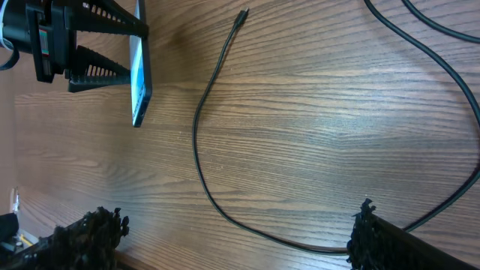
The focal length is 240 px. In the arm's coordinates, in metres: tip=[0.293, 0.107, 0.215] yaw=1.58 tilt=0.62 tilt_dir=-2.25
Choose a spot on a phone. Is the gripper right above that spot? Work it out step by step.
Phone: at (140, 76)
Where the gripper would land: (329, 154)
Gap right in the picture ≈ -0.177 m
Gap up in the picture ≈ 0.089 m
Picture right, in the arm's axes = (cos(yaw), sin(yaw)) = (cos(1.58), sin(1.58)) = (-0.009, 1.000)
Picture up, in the arm's axes = (-sin(yaw), cos(yaw)) = (-1.000, -0.009)
Move = gap right × picture right + gap up × picture up = -0.177 × (-0.009, 1.000) + 0.089 × (-1.000, -0.009) = (-0.087, -0.178) m
New position = tip + move = (0.293, 0.107) + (-0.087, -0.178) = (0.206, -0.071) m
Length of the move = √((-0.087)² + (-0.178)²) = 0.198 m
Lined up (within 0.02 m)? 0.198 ≥ 0.02, so no
